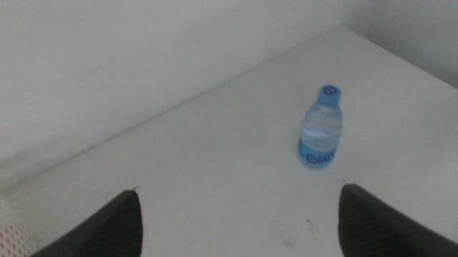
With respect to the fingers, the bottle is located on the right.
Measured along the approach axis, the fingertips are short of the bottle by 355 millimeters.
